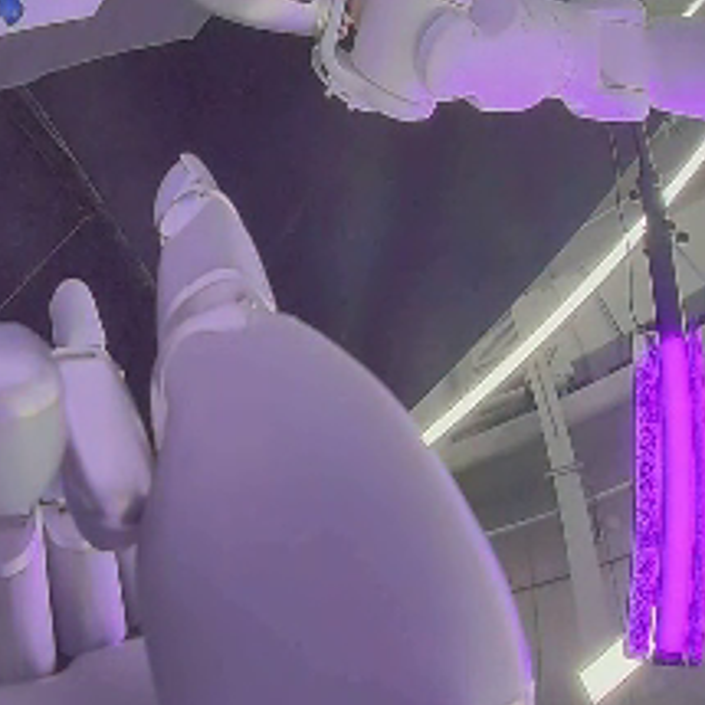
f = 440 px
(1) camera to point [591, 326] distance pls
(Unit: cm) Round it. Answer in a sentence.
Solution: In this image, the depth of point [591, 326] is roughly 327 cm.
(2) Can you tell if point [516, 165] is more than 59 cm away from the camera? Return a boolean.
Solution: True
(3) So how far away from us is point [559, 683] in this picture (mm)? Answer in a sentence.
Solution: Along the camera's viewing axis, point [559, 683] is 2330 mm out.
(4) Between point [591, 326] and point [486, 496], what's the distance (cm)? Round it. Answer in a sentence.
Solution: Point [486, 496] lies at a distance from point [591, 326] of about 133 cm.
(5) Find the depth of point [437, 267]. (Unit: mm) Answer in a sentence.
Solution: Point [437, 267] appears at a camera distance of 1290 mm.
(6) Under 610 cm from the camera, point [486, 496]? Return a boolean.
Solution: True
